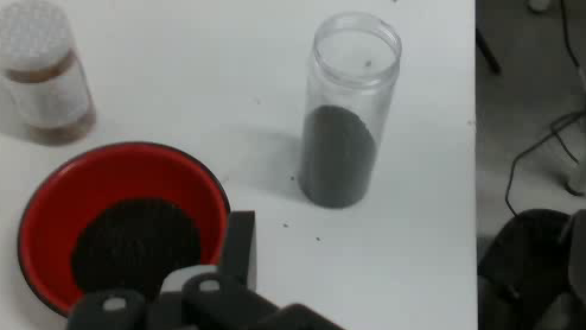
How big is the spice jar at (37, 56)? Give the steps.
Physical size ≈ 12.9 cm
Edges: (15, 4), (73, 140)
Size in the image = √((73 − 15)² + (140 − 4)²) = 148 px
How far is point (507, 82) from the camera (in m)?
1.421
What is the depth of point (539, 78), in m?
1.431
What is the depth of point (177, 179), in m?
0.589
